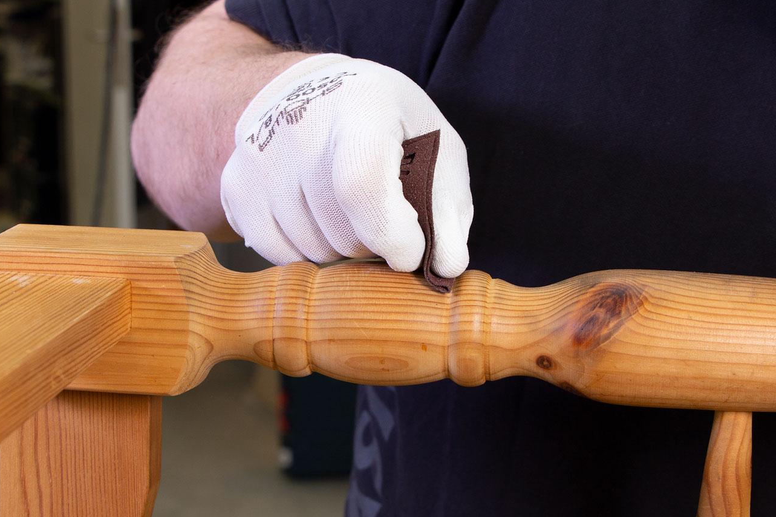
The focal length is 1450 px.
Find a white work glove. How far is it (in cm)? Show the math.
Pixel: (343, 169)
Edge pixels: (235, 133), (471, 211)
Size in the image = √((471 - 235)² + (211 - 133)²) = 249 px
Actual size ≈ 11.7 cm
Distance from the camera = focal length × actual size / size in the image = 1450 × 11.7 / 249 = 68.1 cm
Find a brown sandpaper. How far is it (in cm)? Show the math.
Pixel: (423, 195)
Edge pixels: (415, 137), (436, 290)
Size in the image = √((436 - 415)² + (290 - 137)²) = 154 px
Actual size ≈ 6.9 cm
Distance from the camera = focal length × actual size / size in the image = 1450 × 6.9 / 154 = 65.0 cm
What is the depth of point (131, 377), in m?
0.639
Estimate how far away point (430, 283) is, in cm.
64.1
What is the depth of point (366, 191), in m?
0.639
